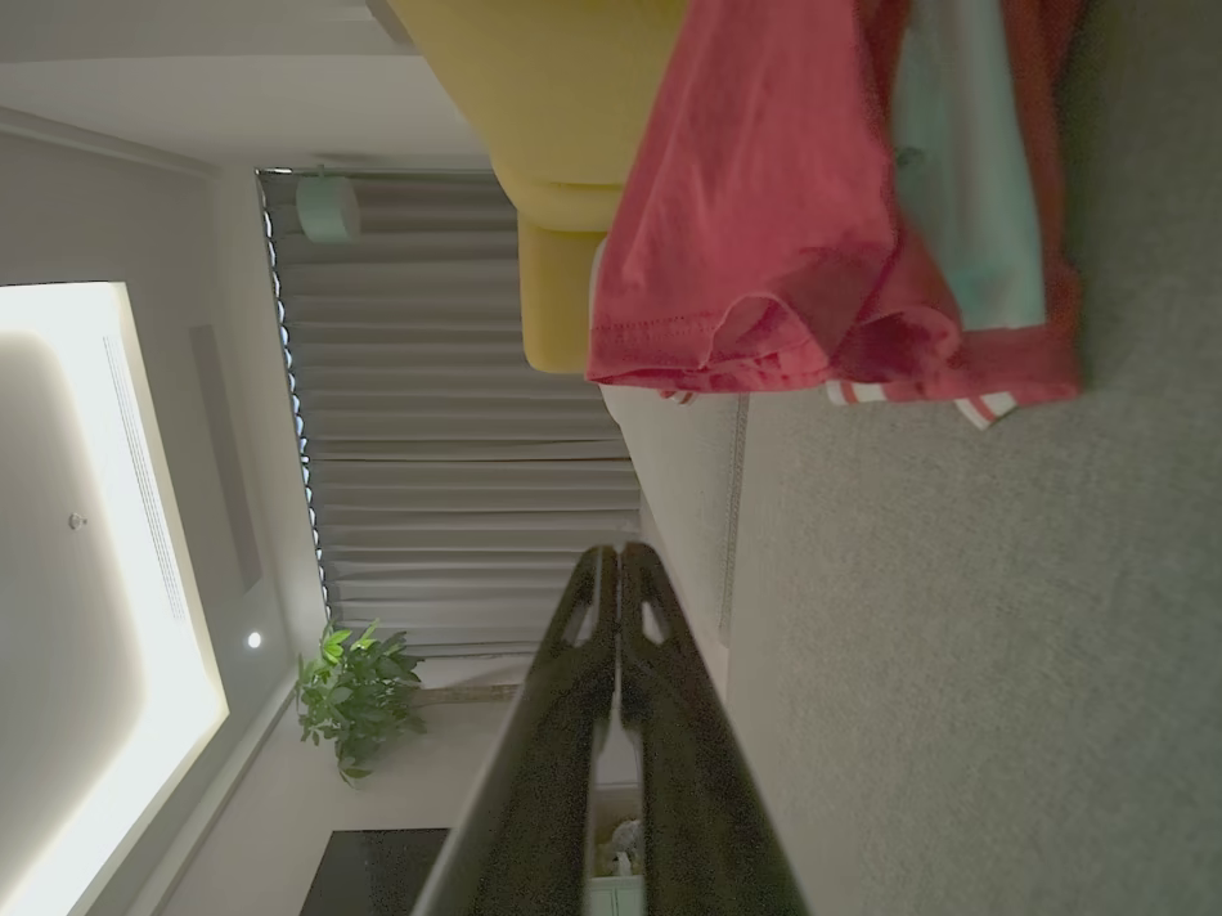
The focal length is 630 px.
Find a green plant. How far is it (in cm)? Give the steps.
Location: (358, 679)
Opposite edges: (303, 739), (410, 655)
Size in pixels = sqrt((410 - 303)^2 + (739 - 655)^2) = 136 px
True size ≈ 70.6 cm
Distance = focal length * true size / size in pixels = 630 * 70.6 / 136 = 327.0 cm
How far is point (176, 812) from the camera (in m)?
2.904
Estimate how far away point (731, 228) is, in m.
0.166
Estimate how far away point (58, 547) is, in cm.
230.1
